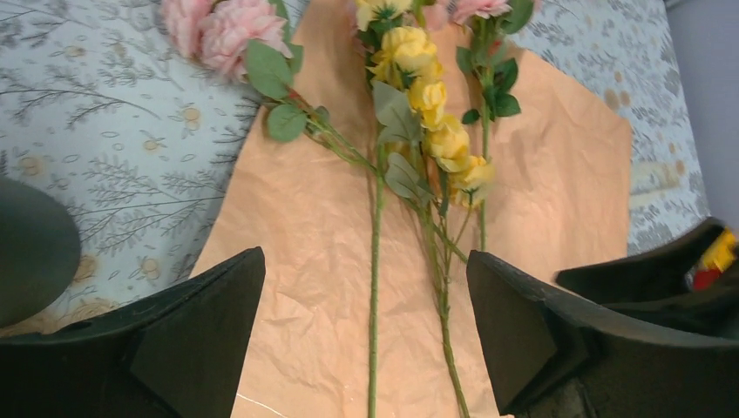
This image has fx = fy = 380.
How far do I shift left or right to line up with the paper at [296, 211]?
left by 6.5 cm
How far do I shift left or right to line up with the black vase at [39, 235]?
left by 18.5 cm
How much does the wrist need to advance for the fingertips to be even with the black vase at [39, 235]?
4.3 cm
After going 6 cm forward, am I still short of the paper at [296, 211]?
yes
